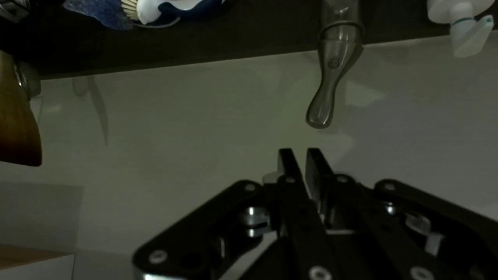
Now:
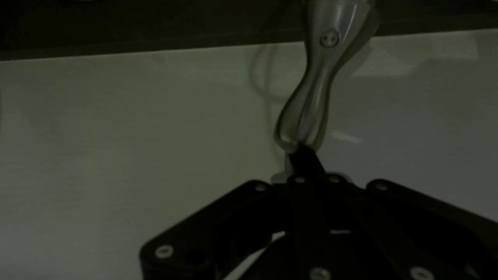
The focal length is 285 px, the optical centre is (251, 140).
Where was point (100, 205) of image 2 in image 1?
[187, 170]
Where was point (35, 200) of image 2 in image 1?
[141, 169]
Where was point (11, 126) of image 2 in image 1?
[116, 121]
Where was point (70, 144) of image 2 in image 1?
[160, 131]
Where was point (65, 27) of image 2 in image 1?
[146, 48]
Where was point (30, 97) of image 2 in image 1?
[126, 100]
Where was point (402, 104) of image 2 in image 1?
[386, 91]
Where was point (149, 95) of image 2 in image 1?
[211, 93]
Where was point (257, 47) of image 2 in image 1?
[285, 56]
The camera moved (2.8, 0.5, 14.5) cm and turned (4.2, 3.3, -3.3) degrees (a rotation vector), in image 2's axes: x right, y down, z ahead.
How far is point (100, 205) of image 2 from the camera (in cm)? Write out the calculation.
In image 1: (187, 170)
Lens distortion: small
Without the rotation = (187, 170) rotated by (-4.2, -3.3, 3.3) degrees = (166, 188)
Shift in x = 166 - 100 = 66 px
Pixels from centre = 166 - 251 = -85 px
Depth = (focal length × move right - pixels from centre × move ahead) / shift = (285 × 2.8 - (-85) × 14.5) / 66 = (798 - (-1232.5)) / 66 = 2030.5 / 66 = 30.8 cm
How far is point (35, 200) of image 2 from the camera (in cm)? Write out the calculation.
In image 1: (141, 169)
Lens distortion: small
Without the rotation = (141, 169) rotated by (-4.2, -3.3, 3.3) degrees = (118, 184)
Shift in x = 118 - 35 = 83 px
Pixels from centre = 118 - 251 = -133 px
Depth = (focal length × move right - pixels from centre × move ahead) / shift = (285 × 2.8 - (-133) × 14.5) / 83 = (798 - (-1928.5)) / 83 = 2726.5 / 83 = 32.8 cm
